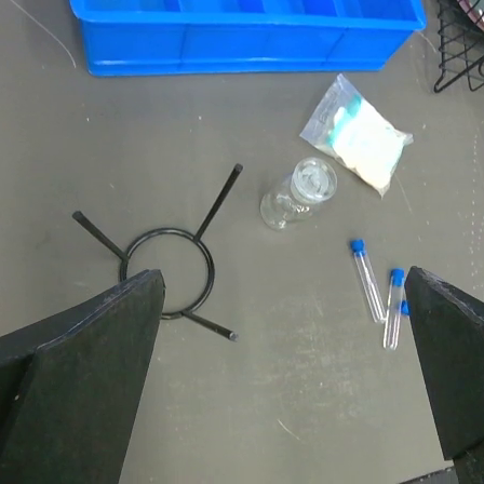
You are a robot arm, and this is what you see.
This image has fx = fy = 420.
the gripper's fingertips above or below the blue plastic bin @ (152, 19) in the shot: below
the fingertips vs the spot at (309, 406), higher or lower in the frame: higher
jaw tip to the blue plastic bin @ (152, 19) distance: 293 mm
